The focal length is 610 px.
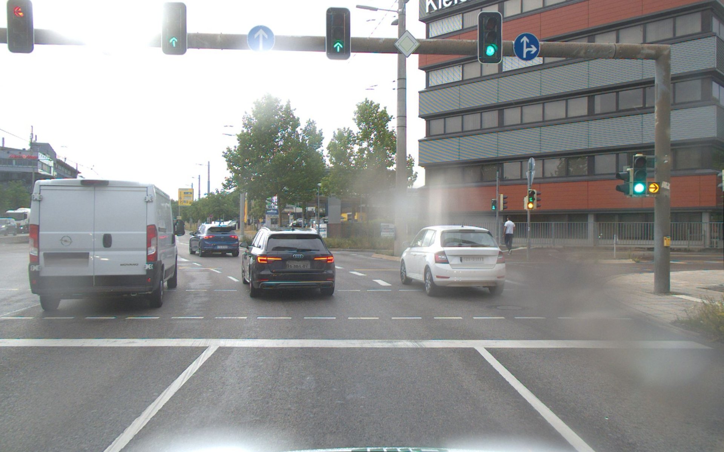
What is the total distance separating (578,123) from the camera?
4241cm

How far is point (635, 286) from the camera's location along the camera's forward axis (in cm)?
1454

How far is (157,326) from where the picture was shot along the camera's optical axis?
30.3ft

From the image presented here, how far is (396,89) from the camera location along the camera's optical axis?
27844 millimetres

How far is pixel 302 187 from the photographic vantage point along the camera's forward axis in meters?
43.7

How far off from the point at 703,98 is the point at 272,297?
115 ft

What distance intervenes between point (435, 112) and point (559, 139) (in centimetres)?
1144

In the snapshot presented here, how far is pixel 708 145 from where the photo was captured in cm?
3709

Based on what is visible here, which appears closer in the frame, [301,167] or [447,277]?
[447,277]

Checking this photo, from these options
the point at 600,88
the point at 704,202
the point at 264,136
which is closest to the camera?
the point at 704,202

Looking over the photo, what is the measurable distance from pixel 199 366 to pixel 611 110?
162ft

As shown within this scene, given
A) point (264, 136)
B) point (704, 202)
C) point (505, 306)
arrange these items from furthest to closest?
point (264, 136)
point (704, 202)
point (505, 306)

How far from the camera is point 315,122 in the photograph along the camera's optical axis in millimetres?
45859

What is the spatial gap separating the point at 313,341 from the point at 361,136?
2964 centimetres

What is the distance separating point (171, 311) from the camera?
1087 centimetres

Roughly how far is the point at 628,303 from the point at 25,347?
1013 centimetres

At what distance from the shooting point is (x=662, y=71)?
13.6m

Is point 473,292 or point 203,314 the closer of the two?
point 203,314

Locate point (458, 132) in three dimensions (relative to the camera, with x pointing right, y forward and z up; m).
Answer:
(7.45, 50.23, 7.10)

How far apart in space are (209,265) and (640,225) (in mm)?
30287

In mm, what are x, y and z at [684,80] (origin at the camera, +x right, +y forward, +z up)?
(19753, 38041, 8471)

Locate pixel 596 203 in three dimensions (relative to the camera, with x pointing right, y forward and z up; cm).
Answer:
(1557, 4150, 121)

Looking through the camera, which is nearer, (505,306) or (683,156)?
(505,306)
